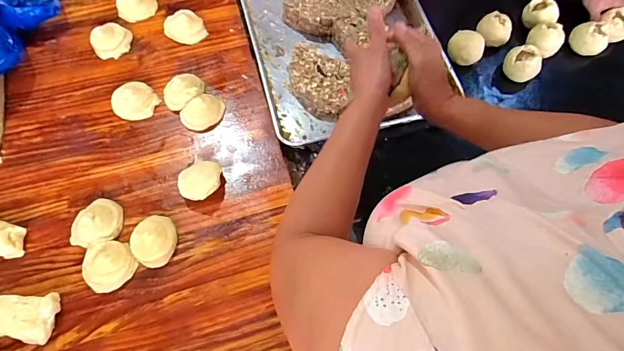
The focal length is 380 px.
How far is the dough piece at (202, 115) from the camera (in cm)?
74.0
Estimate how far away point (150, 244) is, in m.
0.62
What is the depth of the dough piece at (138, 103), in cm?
74.1
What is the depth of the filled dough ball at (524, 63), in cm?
84.6
